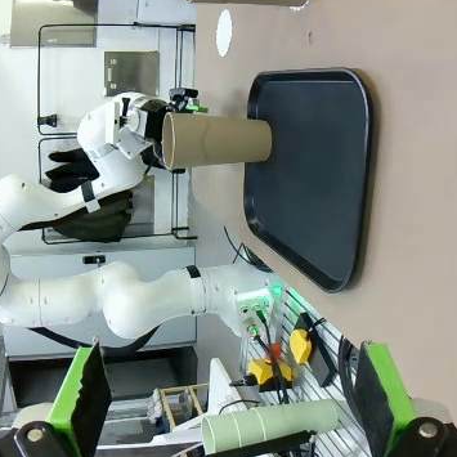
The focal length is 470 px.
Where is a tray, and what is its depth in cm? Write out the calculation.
Position in the image: (304, 195)
Endpoints: (303, 272), (313, 70)
Apparent size = √((313 - 303)² + (272 - 70)²) = 202 px
True size ≈ 26.3 cm
Depth = focal length · true size / apparent size = 470 · 26.3 / 202 = 61.2 cm
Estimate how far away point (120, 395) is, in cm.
513.3
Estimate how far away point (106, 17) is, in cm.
391.9
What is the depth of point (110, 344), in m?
4.453
